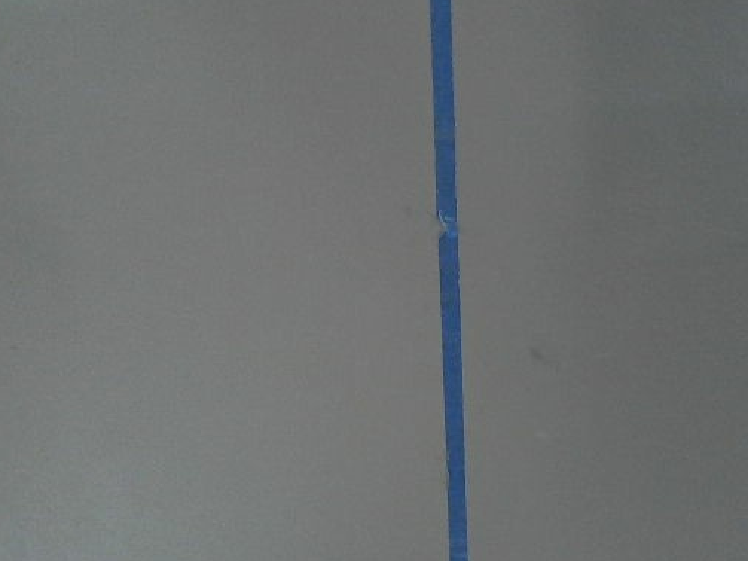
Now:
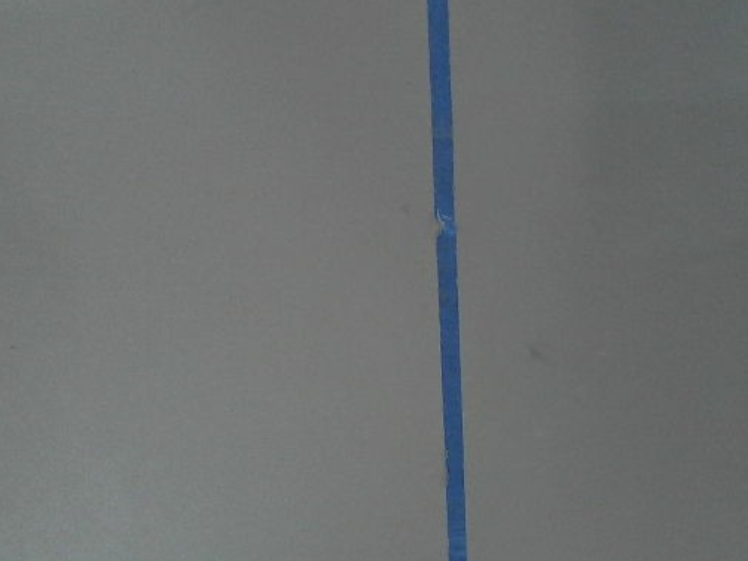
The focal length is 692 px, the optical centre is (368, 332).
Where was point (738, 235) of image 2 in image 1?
[740, 238]
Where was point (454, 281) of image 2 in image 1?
[456, 283]
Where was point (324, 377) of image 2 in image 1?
[326, 378]
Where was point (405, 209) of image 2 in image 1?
[407, 210]
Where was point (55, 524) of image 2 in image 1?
[55, 524]
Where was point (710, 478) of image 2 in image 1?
[711, 480]
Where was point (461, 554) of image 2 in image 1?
[462, 555]
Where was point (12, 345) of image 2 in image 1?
[13, 345]
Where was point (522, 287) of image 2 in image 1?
[524, 289]
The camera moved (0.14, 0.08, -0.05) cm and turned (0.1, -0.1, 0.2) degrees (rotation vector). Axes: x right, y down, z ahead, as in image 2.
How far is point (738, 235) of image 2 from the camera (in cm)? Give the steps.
Match in image 1: (740, 238)
Lens distortion: small
With the camera's turn undone = (740, 238) rotated by (-0.1, 0.1, -0.2) degrees = (741, 238)
Disparity in x = 741 - 738 = 3 px, too small to triangulate
Depth: about 34.7 cm
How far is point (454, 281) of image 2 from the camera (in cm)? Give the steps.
Match in image 1: (456, 283)
Lens distortion: small
With the camera's turn undone = (456, 283) rotated by (-0.1, 0.1, -0.2) degrees = (457, 284)
Disparity in x = 457 - 454 = 3 px, too small to triangulate
Depth: about 35.0 cm
